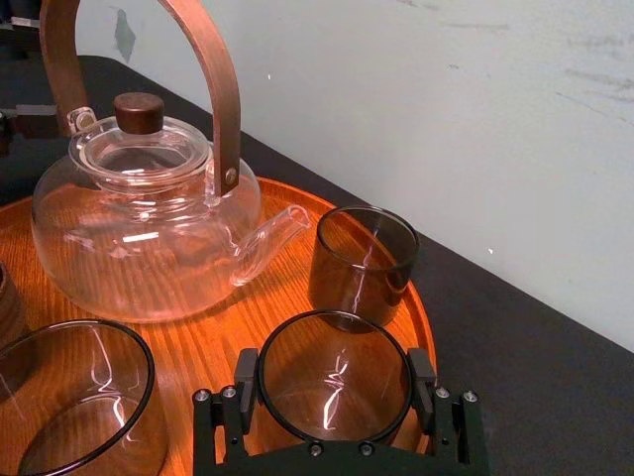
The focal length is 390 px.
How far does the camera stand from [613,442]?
9.06 inches

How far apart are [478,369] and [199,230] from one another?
20.1cm

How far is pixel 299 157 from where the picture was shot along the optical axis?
0.476 meters

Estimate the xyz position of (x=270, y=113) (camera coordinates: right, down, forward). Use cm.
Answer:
(-6.0, -16.2, 48.2)

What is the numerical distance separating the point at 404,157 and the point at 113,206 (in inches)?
10.22

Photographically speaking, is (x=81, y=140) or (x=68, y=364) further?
(x=81, y=140)

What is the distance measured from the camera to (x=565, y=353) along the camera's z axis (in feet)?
0.923

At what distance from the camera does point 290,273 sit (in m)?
0.304

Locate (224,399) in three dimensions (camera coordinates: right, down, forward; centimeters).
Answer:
(-3.6, 6.0, 14.9)

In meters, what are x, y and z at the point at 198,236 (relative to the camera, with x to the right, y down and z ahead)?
(-0.069, -0.004, 0.225)

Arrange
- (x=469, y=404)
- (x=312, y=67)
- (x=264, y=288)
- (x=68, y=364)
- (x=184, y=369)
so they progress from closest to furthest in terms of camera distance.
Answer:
(x=469, y=404) → (x=68, y=364) → (x=184, y=369) → (x=264, y=288) → (x=312, y=67)

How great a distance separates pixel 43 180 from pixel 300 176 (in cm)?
26.3

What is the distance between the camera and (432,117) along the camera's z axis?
0.338m

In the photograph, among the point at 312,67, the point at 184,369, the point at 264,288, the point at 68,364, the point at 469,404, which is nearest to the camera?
the point at 469,404

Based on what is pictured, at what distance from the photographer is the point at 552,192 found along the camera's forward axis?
0.295m

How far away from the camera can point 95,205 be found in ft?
0.702

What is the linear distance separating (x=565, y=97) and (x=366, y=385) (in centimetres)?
23.6

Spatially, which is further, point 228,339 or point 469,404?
point 228,339

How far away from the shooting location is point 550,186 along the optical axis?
0.294 m

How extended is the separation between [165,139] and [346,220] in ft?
0.422

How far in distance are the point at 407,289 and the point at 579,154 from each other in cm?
15.3

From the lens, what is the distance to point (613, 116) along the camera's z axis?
25.2 centimetres
